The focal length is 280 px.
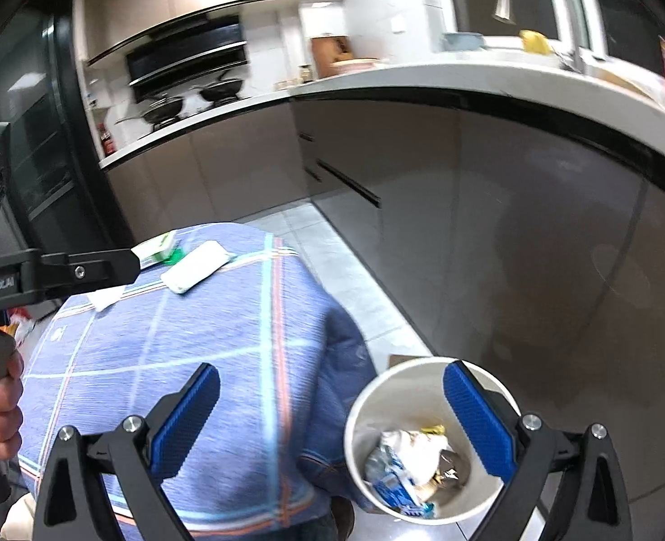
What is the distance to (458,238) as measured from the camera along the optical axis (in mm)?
530

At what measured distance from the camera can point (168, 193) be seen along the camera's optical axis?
1.49 metres

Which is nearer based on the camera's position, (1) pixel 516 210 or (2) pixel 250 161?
(1) pixel 516 210

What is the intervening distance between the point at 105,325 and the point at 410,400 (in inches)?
18.02

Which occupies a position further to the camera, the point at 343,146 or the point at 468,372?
the point at 343,146

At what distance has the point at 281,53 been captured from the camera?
5.359 ft

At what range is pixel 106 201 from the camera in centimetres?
128.2

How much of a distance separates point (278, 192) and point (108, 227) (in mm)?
1185

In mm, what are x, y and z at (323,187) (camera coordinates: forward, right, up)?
(1433, -49, 436)

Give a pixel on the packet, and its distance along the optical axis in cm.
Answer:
(196, 267), 35.4 cm

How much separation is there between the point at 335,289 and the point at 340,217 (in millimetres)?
370

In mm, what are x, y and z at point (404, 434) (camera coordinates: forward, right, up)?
(343, 104, -236)

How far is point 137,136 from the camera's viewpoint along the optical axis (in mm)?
1589

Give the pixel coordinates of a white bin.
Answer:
[363, 418]

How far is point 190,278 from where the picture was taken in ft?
1.12

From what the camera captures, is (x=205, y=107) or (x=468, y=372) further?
(x=205, y=107)

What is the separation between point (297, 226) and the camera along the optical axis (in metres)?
1.64

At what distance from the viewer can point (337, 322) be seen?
1.039 feet

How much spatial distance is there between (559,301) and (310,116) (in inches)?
49.46
